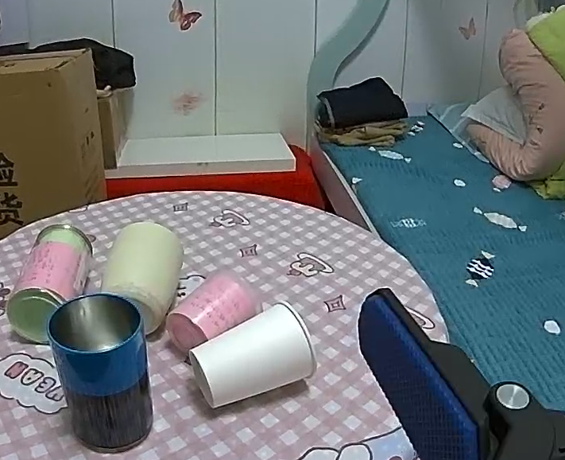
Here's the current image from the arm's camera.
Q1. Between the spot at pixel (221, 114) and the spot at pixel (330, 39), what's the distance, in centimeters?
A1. I get 53.5cm.

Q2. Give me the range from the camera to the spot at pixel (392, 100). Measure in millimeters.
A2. That's 1747mm.

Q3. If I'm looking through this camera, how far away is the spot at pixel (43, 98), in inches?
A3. Close to 42.7in.

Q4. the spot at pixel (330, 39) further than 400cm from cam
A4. No.

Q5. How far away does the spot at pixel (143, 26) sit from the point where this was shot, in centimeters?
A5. 170.1cm or so.

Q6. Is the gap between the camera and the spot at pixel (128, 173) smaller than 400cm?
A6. Yes.

